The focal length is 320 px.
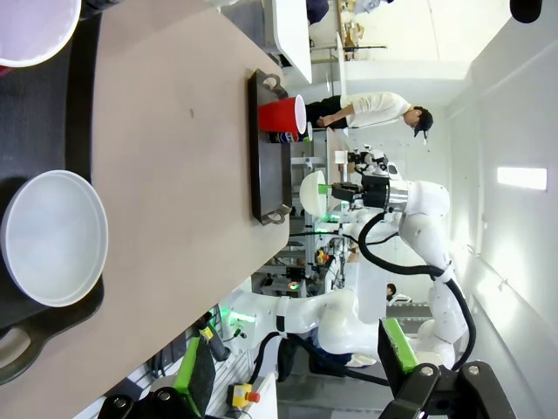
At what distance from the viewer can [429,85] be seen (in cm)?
369.6

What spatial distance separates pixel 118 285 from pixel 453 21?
15.309 ft

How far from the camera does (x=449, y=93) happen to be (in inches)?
151.16

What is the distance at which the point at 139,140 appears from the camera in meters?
0.385

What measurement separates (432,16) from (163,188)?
14.630 feet

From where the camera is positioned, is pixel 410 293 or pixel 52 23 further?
pixel 410 293

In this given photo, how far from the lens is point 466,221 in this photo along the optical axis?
3942 millimetres

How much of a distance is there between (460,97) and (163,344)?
4896 millimetres

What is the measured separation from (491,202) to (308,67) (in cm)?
307.2

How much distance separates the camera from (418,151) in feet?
14.917

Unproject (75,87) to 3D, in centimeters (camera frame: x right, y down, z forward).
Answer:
(-20.8, -13.0, 25.9)

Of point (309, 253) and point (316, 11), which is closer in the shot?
point (316, 11)

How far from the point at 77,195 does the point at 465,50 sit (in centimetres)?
457.9

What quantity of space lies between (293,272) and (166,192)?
3170 millimetres

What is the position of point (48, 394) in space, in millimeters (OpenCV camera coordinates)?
(-239, 187, 226)

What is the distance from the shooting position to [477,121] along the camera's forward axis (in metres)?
3.500

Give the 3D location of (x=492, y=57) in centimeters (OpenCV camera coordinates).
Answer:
(259.0, -190.4, 286.9)

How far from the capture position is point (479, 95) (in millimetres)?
3335

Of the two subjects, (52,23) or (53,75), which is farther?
(53,75)

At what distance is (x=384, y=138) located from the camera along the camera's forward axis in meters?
4.645

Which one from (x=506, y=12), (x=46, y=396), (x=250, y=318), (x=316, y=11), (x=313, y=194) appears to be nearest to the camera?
(x=46, y=396)

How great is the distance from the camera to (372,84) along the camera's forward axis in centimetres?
382.4

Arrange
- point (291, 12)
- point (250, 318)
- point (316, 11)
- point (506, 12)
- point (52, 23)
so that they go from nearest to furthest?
point (52, 23) < point (250, 318) < point (291, 12) < point (316, 11) < point (506, 12)
